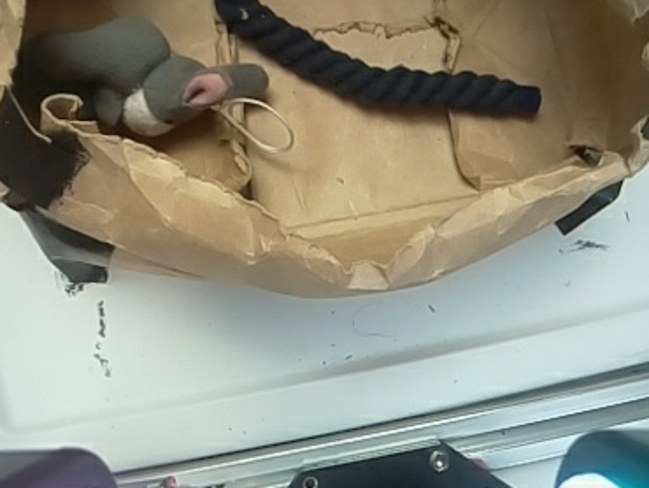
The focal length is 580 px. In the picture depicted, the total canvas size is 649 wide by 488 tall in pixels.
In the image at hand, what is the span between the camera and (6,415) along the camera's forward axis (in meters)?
0.274

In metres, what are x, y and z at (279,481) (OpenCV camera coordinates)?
(-0.022, 0.116, 0.275)

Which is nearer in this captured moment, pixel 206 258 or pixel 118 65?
pixel 206 258

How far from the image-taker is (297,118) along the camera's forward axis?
28.4 centimetres

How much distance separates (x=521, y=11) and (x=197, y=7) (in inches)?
6.22

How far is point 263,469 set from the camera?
272 millimetres

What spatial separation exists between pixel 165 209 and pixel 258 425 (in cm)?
15.3

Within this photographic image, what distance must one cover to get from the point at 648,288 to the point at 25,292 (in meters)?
0.307

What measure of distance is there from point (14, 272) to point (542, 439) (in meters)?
0.273

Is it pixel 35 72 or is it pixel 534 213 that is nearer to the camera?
pixel 534 213

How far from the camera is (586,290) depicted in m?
0.281

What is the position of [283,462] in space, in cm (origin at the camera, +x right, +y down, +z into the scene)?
(-2.0, 10.5, 27.3)

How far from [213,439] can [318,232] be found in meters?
0.113

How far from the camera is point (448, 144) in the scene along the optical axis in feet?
0.933

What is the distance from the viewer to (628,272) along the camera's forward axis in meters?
0.282

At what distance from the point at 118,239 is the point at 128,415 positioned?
137mm

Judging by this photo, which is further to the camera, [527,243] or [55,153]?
[527,243]

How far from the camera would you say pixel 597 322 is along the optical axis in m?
0.280

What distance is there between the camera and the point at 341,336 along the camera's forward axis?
10.98 inches

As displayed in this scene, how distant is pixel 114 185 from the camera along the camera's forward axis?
16.2cm

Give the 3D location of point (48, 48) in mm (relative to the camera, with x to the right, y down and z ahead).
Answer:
(-111, -79, 231)
